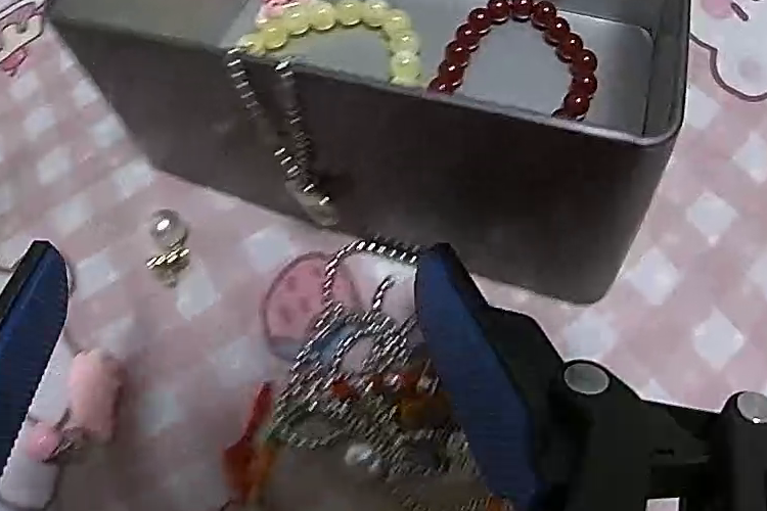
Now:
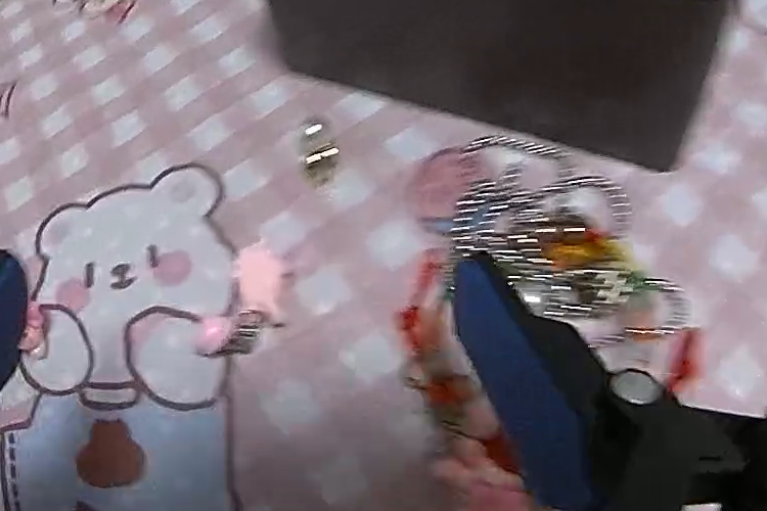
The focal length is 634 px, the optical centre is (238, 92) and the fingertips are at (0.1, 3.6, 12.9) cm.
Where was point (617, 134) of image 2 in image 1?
[515, 261]
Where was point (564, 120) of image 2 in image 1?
[452, 237]
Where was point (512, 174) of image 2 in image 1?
[381, 291]
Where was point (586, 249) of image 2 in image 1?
[438, 407]
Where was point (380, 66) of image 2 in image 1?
[234, 166]
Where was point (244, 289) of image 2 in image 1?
[75, 401]
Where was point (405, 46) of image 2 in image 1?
[251, 145]
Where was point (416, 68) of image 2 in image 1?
[269, 168]
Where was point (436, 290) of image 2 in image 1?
[269, 428]
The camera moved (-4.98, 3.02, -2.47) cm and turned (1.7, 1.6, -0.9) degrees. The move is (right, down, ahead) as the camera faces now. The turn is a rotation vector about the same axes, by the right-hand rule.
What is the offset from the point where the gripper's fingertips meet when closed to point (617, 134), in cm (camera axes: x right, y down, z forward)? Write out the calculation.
Match in image 1: (515, 261)
Lens distortion: large, but it mostly cancels out here
Corrected for the turn = (515, 261) rotated by (-1.7, -1.6, 0.9) degrees = (494, 283)
Shift in y = 283 - 134 = 149 px
Pixels from centre = 283 - 92 = 191 px
Depth = (focal length × move down - pixels from centre × move ahead) / shift = (634 × 3.02 - 191 × (-2.47)) / 149 = (1914.68 - (-471.77)) / 149 = 2386.45 / 149 = 16.0 cm
Right of the camera ≈ 11.0 cm
Down from the camera ≈ 1.2 cm
From the fingertips = (right, down, depth) - fingertips = (11.0, 1.2, 16.0) - (0.1, 3.6, 12.9) = (10.9, -2.4, 3.1) cm
Between the fingers? no
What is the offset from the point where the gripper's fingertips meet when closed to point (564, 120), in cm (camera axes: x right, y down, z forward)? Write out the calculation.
Match in image 1: (452, 237)
Lens distortion: too large to triangulate
Estimated depth ≈ 16.4 cm
Right of the camera ≈ 9.3 cm
Down from the camera ≈ 0.8 cm
From the fingertips = (right, down, depth) - fingertips = (9.3, 0.8, 16.4) - (0.1, 3.6, 12.9) = (9.2, -2.8, 3.5) cm
Between the fingers? no
